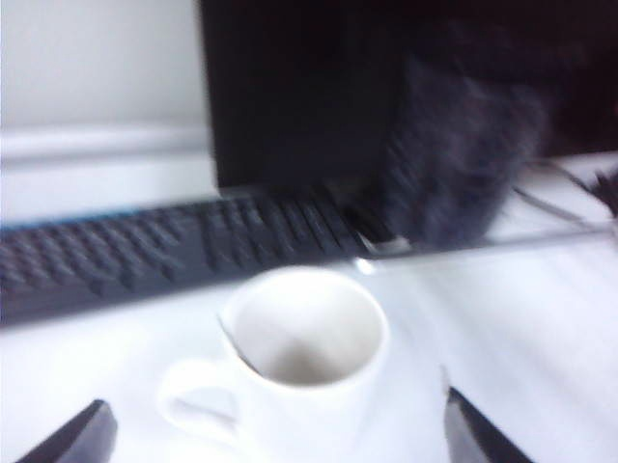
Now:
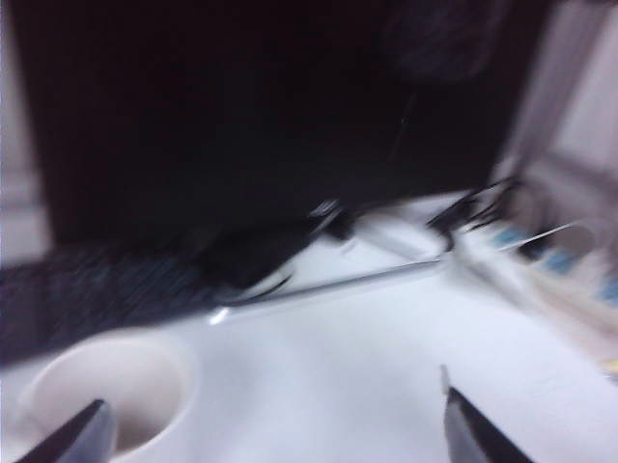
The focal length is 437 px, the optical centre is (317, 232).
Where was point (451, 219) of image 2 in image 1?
[614, 185]
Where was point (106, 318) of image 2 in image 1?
[264, 259]
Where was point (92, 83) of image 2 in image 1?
[274, 17]
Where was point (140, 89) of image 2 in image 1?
[318, 23]
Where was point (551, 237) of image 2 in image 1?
out of view
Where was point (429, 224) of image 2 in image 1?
[588, 189]
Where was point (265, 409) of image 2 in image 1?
[418, 365]
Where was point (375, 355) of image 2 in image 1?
[534, 326]
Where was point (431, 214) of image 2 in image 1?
[590, 176]
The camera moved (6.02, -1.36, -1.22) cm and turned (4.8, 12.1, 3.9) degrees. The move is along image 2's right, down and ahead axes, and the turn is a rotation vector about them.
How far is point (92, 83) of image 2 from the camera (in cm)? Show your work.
Same point in image 1: (274, 17)
Lens distortion: small
Corrected for the turn = (274, 17) rotated by (-4.8, -12.1, -3.9) degrees = (167, 59)
Parallax in x = 167 - 92 = 75 px
Pixels from centre = 167 - 317 = -150 px
Depth = (focal length * move right - pixels from centre * move ahead) / parallax = (437 * 6.02 - (-150) * (-1.22)) / 75 = (2630.74 - 183) / 75 = 2447.74 / 75 = 32.6 cm
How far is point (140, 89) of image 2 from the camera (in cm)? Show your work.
Same point in image 1: (318, 23)
Lens distortion: small
Corrected for the turn = (318, 23) rotated by (-4.8, -12.1, -3.9) degrees = (213, 65)
Parallax in x = 213 - 140 = 73 px
Pixels from centre = 213 - 317 = -104 px
Depth = (focal length * move right - pixels from centre * move ahead) / parallax = (437 * 6.02 - (-104) * (-1.22)) / 73 = (2630.74 - 126.88) / 73 = 2503.86 / 73 = 34.3 cm
